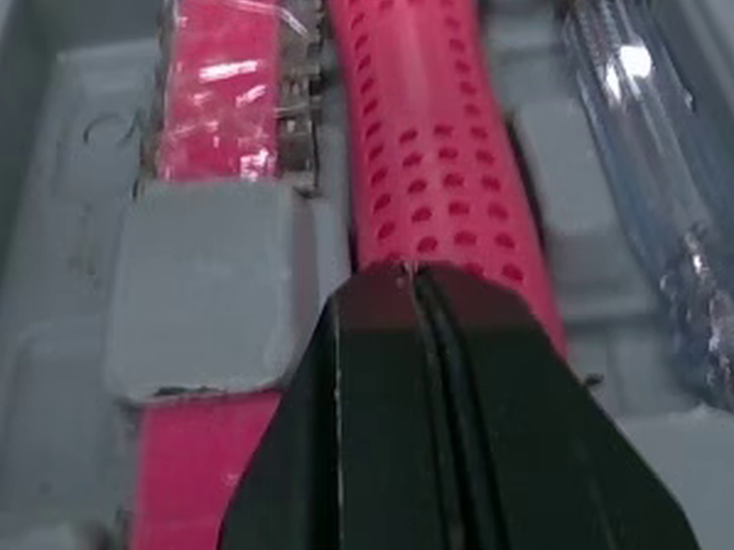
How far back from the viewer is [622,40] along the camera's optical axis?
0.138 m

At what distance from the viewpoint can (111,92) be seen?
15.5 centimetres

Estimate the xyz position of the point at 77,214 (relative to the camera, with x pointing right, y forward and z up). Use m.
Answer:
(-0.042, 0.139, 0.009)

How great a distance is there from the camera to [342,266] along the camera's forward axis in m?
0.118

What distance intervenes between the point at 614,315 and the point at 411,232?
1.04 inches

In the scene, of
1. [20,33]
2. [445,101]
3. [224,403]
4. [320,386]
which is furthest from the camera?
[20,33]

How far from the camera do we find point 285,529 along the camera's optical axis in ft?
0.211

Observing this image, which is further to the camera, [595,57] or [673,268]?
[595,57]

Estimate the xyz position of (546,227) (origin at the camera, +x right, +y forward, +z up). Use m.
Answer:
(0.023, 0.123, 0.006)

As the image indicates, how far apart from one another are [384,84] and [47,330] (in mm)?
56

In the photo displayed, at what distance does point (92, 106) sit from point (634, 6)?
3.40 inches

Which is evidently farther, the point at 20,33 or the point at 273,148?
the point at 20,33

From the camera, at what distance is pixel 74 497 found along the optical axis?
11.0cm

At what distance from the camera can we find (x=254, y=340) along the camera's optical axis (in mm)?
108

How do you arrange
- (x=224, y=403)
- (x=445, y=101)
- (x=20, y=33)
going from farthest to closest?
(x=20, y=33) → (x=445, y=101) → (x=224, y=403)

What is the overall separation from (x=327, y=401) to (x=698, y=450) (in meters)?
0.044

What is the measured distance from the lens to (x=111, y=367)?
107mm

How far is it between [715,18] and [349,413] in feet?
0.292

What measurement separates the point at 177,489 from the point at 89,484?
0.018 metres

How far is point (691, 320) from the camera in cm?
11.0

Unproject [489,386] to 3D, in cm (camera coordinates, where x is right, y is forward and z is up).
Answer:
(0.9, 7.3, -0.8)

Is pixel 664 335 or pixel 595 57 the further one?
pixel 595 57

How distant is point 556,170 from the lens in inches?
5.01
